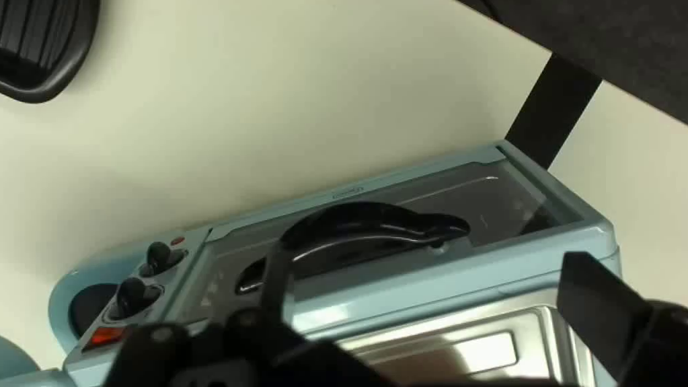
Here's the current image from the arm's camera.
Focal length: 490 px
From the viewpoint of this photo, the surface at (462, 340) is 276 millimeters away.
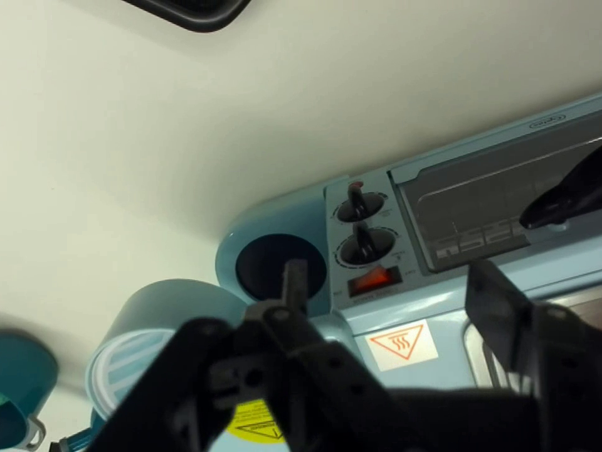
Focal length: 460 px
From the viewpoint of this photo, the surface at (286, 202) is 407 millimeters away.
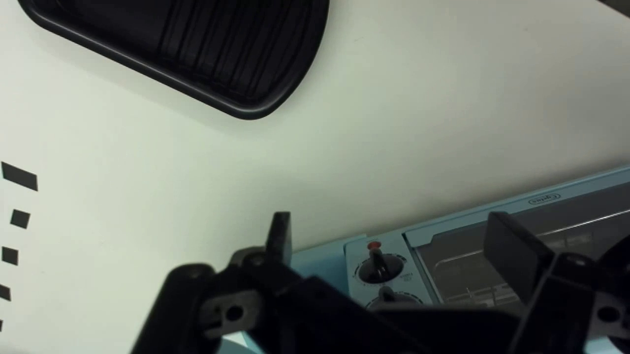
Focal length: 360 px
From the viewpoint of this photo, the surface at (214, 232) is 387 millimeters away.
